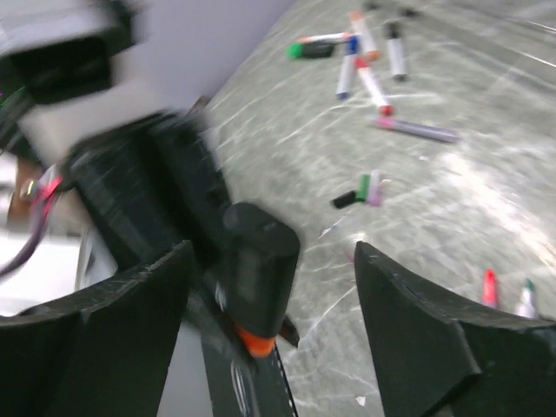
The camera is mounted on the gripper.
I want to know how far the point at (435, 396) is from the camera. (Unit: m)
0.070 m
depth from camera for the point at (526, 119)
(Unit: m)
0.303 m
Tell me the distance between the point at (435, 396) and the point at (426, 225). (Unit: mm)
280 mm
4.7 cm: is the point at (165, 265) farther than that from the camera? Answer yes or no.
yes
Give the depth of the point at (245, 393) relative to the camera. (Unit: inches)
15.4 in
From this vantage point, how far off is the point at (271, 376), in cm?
37.7 cm
